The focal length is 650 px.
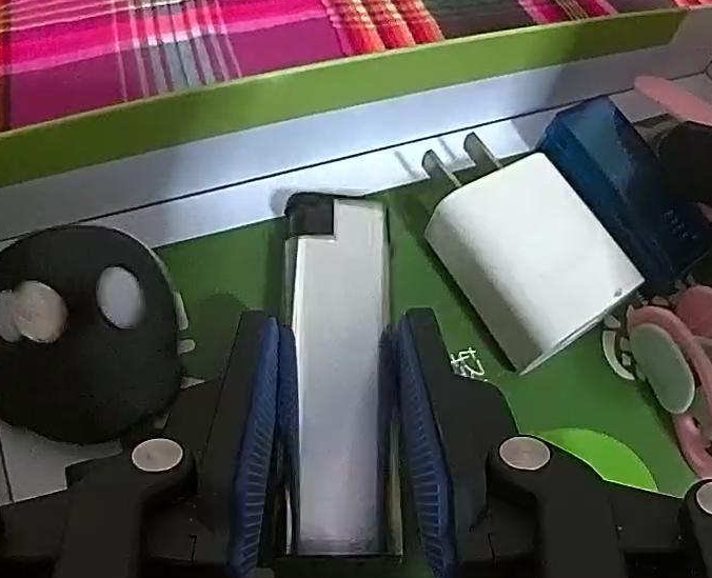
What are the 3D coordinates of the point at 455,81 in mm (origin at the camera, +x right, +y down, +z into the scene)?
(24, -48, 145)

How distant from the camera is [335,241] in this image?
0.132 meters

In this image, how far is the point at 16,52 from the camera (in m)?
0.157

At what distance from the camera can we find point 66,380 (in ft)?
0.354

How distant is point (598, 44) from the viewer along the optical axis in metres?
0.157

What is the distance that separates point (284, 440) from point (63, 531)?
0.049m

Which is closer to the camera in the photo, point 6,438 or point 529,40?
point 6,438

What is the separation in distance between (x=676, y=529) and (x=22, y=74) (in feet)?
0.587

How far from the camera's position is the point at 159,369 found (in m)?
0.114

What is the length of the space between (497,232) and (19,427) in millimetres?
105

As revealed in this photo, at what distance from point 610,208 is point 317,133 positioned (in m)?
0.074

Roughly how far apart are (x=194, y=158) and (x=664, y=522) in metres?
0.110

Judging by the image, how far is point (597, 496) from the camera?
0.074 m

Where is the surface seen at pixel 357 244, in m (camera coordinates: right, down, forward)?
(0.000, -0.009, 0.132)

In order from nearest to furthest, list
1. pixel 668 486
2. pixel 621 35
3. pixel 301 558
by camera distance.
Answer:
1. pixel 301 558
2. pixel 668 486
3. pixel 621 35

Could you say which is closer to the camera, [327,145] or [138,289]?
[138,289]

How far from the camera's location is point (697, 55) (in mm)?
184

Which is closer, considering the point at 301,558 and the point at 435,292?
the point at 301,558

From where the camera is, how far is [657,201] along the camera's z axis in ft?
0.487

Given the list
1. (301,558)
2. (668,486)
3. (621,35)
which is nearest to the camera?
(301,558)

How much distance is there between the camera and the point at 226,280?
138 millimetres

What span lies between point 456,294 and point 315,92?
2.15 inches

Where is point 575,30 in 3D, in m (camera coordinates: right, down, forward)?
(0.056, -0.063, 0.147)
